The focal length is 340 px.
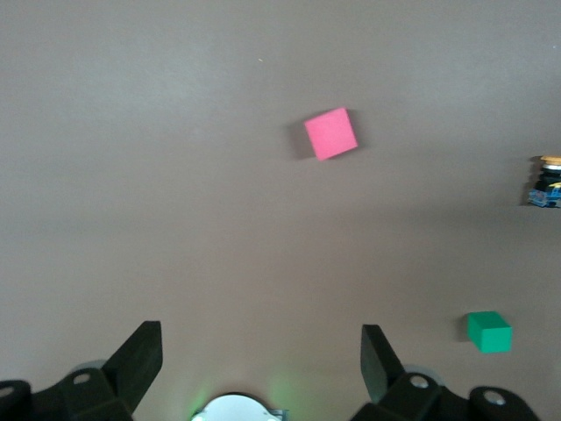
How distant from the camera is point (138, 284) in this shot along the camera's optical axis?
0.63 m

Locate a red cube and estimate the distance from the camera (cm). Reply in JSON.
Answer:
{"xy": [330, 134], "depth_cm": 48.5}

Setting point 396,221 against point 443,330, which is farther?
point 443,330

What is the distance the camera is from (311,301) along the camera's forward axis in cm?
63.0

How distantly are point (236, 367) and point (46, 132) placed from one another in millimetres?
549

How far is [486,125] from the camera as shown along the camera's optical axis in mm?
529

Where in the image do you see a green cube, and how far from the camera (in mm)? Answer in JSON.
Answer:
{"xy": [487, 331], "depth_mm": 579}

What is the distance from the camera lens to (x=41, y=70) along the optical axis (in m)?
0.53

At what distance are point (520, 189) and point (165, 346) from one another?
2.317 feet

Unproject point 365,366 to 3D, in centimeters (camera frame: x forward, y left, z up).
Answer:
(14.0, -3.4, -6.3)

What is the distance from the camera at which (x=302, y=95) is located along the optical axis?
20.73 inches

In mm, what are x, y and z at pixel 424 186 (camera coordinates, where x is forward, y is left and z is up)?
(561, -234, 46)

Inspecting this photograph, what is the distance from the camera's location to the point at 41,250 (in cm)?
62.2

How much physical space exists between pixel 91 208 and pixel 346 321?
50.6 centimetres

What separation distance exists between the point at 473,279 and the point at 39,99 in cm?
79.8

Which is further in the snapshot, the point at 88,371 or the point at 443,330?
the point at 443,330

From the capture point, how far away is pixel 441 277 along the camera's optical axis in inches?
23.88

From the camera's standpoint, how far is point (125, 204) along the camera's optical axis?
59.0 centimetres
